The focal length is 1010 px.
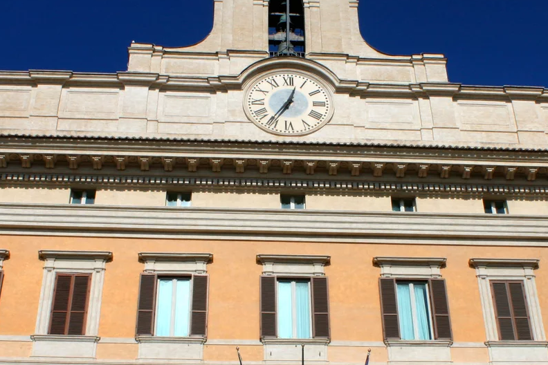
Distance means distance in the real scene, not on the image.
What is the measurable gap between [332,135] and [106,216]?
19.4 ft

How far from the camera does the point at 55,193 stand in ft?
79.5

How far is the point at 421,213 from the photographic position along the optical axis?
2425cm

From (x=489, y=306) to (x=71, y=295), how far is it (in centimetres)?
955

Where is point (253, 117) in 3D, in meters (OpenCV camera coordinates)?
(-0.51, -1.62, 25.46)

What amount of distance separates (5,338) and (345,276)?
25.2ft

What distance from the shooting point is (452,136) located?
2547 centimetres

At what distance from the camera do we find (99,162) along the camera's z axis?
24.2m

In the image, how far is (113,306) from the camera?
22.6 metres

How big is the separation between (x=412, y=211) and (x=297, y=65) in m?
5.02

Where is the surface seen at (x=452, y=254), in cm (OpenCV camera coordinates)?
(427, 171, 2380)

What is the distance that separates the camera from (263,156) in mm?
24212

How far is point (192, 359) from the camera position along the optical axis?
21877 millimetres

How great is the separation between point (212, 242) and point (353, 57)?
6782mm

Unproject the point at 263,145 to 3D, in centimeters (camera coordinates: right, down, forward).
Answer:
(-23, -89, 2422)

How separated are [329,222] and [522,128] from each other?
19.4 ft

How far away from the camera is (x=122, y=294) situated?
74.8 ft

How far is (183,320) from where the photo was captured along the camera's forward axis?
2253cm
